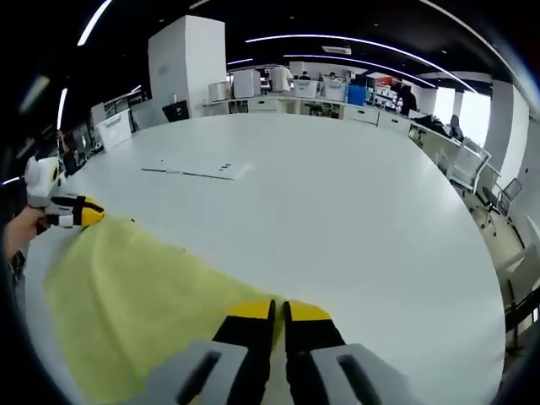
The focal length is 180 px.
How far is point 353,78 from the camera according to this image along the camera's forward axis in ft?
12.233

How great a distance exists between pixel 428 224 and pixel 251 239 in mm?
234

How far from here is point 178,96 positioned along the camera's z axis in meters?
1.870

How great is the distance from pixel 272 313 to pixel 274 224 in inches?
4.19

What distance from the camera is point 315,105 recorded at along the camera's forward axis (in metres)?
3.446

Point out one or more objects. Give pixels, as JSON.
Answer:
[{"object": "garment", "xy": [126, 295]}]

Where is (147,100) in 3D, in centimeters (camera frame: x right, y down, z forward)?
(-224.4, -201.8, 196.1)

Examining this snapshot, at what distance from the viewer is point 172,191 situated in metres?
0.246

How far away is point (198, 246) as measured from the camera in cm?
16.4

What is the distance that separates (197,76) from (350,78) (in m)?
4.582

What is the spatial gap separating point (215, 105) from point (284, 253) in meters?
3.043

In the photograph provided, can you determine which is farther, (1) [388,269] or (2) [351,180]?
(2) [351,180]

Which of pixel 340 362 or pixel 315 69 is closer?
pixel 340 362

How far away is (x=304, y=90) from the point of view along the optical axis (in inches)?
63.89

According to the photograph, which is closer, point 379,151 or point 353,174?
point 353,174

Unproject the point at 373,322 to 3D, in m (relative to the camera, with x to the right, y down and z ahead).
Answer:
(0.074, 0.081, 0.103)

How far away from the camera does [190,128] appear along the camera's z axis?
0.618m

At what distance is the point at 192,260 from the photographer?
14.9 centimetres
